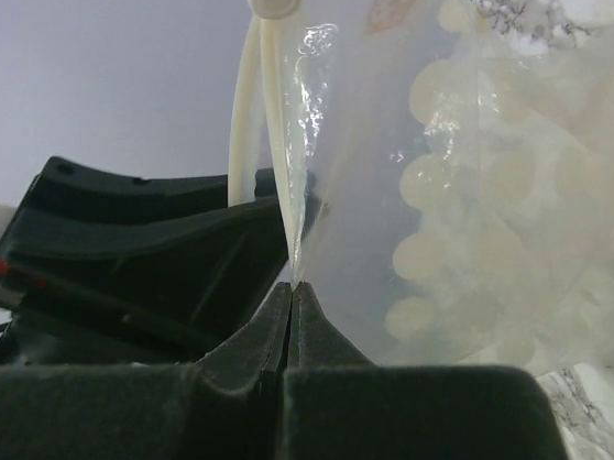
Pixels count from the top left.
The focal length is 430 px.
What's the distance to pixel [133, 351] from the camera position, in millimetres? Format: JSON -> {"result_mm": 181}
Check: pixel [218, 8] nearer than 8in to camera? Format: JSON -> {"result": false}
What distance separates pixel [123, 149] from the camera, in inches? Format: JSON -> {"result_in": 22.0}
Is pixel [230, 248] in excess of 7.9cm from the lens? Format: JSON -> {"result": true}
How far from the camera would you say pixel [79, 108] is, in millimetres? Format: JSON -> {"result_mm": 535}
